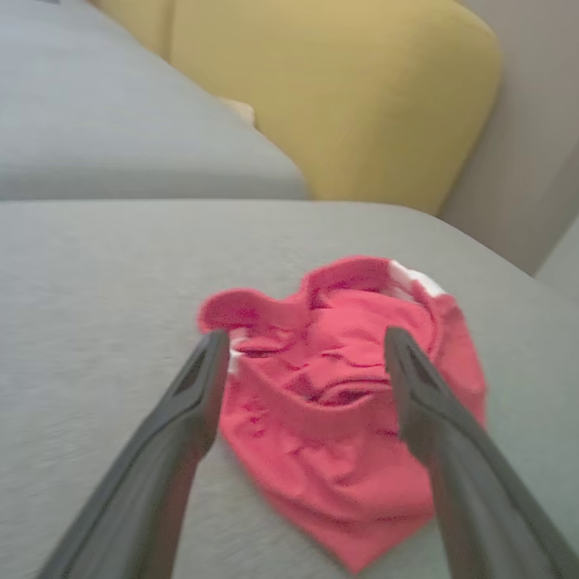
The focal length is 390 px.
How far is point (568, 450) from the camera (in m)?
0.306
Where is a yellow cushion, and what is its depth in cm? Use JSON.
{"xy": [366, 75], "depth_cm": 69.0}
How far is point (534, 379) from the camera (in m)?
0.359
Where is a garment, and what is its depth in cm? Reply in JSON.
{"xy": [309, 412], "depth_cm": 18.8}
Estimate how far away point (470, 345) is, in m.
0.268
